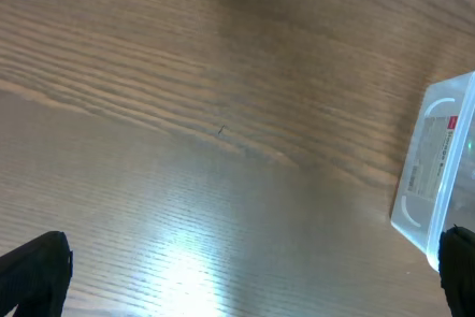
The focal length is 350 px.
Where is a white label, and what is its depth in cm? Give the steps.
Pixel: (440, 125)
Edge pixels: (420, 196), (441, 117)
Size in pixels = sqrt((441 - 420)^2 + (196 - 117)^2) = 82 px
Real size: about 7.7 cm
Depth = focal length * real size / size in pixels = 350 * 7.7 / 82 = 32.9 cm
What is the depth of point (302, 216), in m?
0.370
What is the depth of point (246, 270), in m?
0.363
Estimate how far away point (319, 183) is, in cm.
37.2
